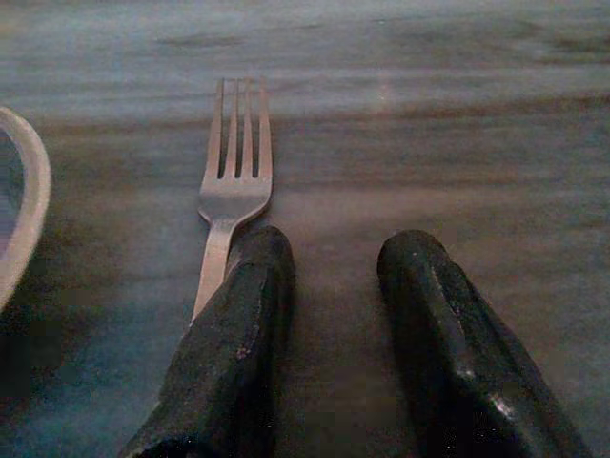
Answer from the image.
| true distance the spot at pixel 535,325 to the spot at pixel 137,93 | 6.7in |
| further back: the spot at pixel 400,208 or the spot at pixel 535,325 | The spot at pixel 400,208 |
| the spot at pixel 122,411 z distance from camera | 3.3in |
